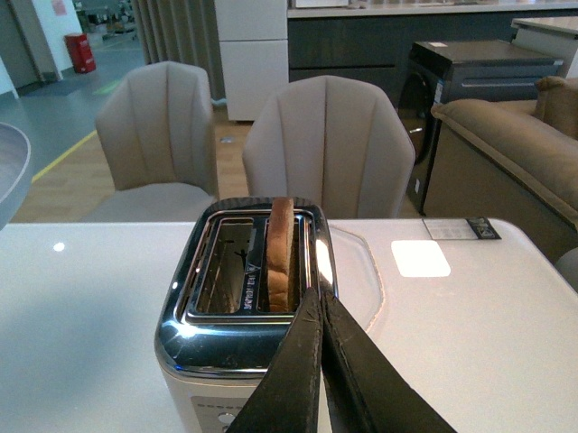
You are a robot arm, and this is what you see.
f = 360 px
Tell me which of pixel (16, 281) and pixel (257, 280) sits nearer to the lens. Pixel (257, 280).
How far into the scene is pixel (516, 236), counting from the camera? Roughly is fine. Approx. 70 centimetres.
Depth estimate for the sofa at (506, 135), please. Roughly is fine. Approx. 126 centimetres.
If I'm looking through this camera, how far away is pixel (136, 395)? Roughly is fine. Approx. 45 centimetres.
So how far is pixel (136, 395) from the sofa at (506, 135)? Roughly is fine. Approx. 136 centimetres.
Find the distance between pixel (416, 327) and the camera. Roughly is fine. Approx. 52 centimetres.
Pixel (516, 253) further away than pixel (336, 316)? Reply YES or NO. YES.
